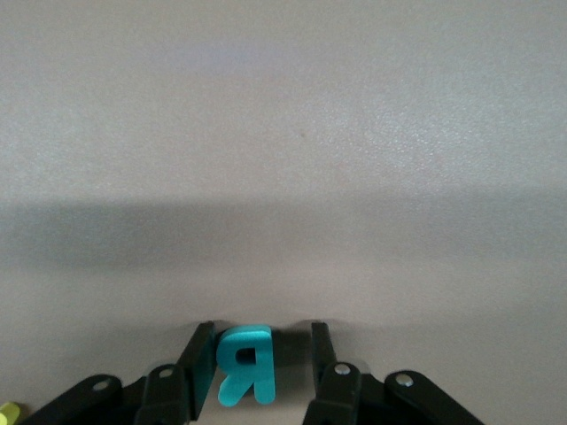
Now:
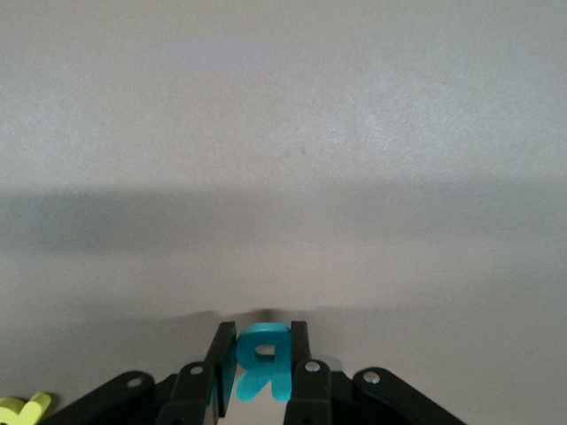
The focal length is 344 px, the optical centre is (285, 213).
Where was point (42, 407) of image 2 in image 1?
[9, 419]
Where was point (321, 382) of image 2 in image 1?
on the gripper
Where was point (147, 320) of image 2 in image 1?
[129, 322]
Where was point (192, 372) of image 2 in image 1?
on the gripper
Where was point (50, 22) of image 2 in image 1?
out of view
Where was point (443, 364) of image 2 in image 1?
[468, 382]
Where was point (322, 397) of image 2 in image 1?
on the gripper
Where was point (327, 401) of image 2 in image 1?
on the gripper
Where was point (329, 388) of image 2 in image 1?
on the gripper
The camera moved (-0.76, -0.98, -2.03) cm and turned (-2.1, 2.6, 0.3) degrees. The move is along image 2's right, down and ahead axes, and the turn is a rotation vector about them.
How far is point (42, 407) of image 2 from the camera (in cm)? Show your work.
Match in image 1: (9, 419)
Lens distortion: small
With the camera's turn undone = (9, 419) rotated by (2.1, -2.6, -0.3) degrees = (-10, 411)
Parallax in x = -10 - 42 = -52 px
Pixels from centre = -10 - 285 = -295 px
Depth = (focal length × move right - pixels from centre × move ahead) / parallax = (344 × (-0.76) - (-295) × (-2.03)) / (-52) = (-261.44 - 598.85) / (-52) = -860.29 / (-52) = 16.5 cm
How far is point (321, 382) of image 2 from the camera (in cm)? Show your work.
Match in image 1: it moves with the camera, so can't triangulate
Estimated depth ≈ 10.7 cm
